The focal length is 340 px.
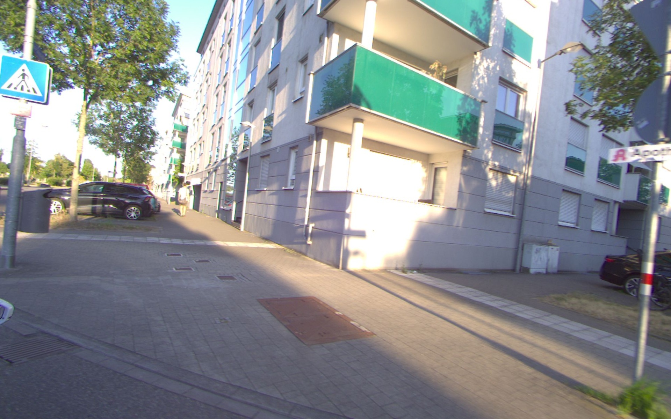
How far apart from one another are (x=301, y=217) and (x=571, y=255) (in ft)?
38.2

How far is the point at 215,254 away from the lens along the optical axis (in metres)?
8.51

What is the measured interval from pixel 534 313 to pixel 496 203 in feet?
19.1

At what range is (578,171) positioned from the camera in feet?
46.5

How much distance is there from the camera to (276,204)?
1221cm

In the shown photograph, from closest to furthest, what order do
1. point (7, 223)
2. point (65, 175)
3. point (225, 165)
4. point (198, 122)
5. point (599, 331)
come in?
point (599, 331), point (7, 223), point (225, 165), point (198, 122), point (65, 175)

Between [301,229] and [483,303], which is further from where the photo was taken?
[301,229]

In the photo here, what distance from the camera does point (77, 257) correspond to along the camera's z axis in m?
6.72

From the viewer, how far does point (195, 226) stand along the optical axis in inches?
619

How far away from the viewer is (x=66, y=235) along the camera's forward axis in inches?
347

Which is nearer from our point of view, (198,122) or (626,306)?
(626,306)

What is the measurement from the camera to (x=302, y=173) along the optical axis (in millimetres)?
10413

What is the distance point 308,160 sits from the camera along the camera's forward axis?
10.2 m

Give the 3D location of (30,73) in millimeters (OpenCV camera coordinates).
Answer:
(-4745, -2164, 5332)

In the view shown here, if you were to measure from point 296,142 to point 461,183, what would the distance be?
5214mm

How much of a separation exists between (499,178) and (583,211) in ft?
19.9

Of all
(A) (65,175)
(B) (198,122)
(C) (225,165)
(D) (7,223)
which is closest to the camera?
(D) (7,223)

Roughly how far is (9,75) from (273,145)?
8329mm

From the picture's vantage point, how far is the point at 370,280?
734 centimetres

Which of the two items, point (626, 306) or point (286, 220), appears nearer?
point (626, 306)

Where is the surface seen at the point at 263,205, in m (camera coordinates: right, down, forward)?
(-2.87, -0.50, 13.51)

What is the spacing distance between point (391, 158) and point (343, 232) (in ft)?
12.4

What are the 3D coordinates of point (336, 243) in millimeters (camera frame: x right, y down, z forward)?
(-17, 569, 8289)
